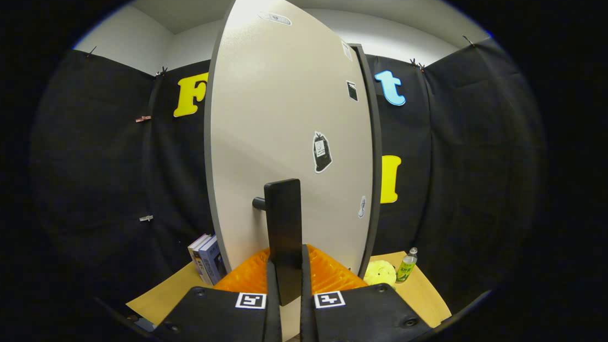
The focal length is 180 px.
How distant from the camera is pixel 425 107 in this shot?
0.915 meters

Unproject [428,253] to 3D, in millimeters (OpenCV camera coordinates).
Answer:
(873, 641, 880)

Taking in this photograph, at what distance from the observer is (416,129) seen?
0.933 m

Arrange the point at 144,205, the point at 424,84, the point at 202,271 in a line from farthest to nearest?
the point at 424,84, the point at 144,205, the point at 202,271

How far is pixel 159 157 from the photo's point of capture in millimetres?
760

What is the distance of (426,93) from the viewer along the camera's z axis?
0.898m

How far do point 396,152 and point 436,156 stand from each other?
304 mm

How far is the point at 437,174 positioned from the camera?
0.904m

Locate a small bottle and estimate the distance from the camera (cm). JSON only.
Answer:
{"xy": [406, 264], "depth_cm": 50.4}

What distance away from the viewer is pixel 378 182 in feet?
1.285

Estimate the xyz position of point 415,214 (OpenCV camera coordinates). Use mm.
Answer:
(746, 323, 996)

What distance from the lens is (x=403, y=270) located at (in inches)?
20.04

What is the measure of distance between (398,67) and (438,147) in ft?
2.129

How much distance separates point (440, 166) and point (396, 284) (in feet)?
2.667

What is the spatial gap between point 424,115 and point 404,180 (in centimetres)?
50.0

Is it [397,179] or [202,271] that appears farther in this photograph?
[397,179]

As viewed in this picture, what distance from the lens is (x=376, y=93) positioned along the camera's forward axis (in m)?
0.910

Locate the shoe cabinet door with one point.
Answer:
(274, 130)

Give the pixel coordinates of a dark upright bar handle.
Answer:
(283, 229)

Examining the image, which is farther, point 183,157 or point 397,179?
point 397,179

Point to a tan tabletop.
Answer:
(165, 294)
